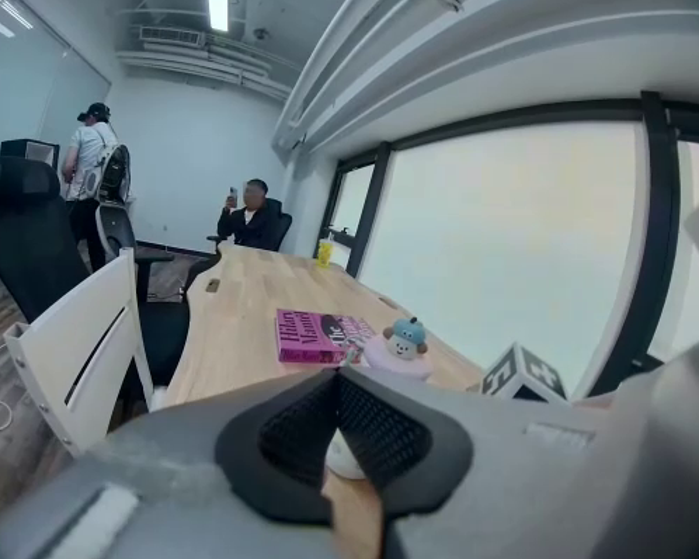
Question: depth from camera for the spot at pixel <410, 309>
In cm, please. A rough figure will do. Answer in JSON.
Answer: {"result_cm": 131}

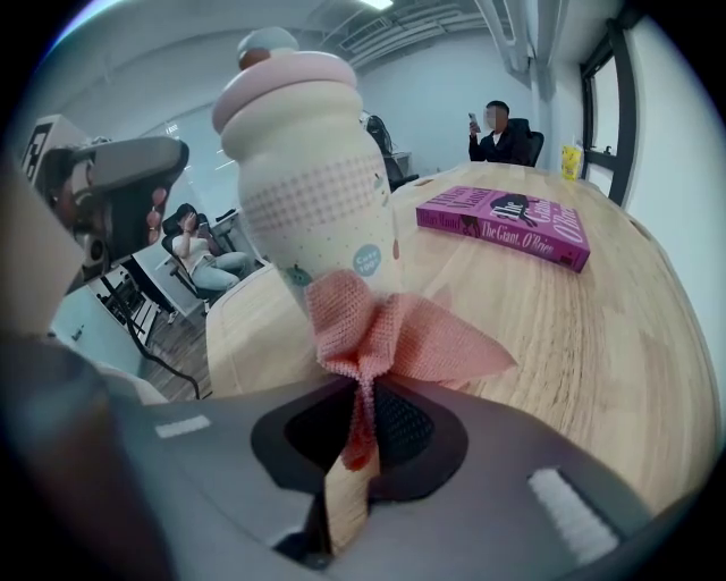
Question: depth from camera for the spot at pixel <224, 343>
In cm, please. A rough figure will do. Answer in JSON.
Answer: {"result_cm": 17}

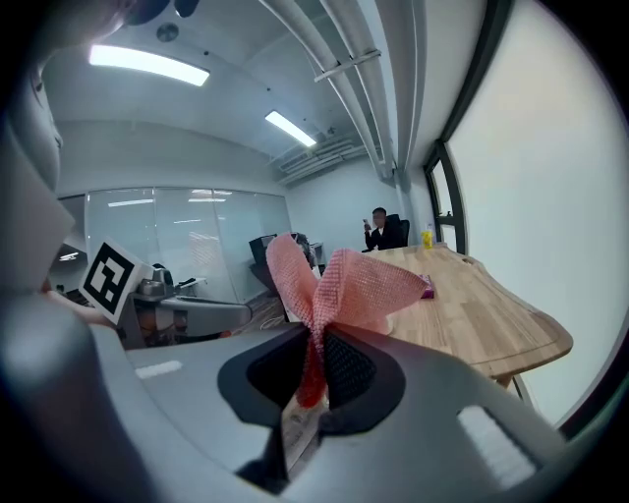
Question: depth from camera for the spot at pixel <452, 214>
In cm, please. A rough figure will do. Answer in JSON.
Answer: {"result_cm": 140}

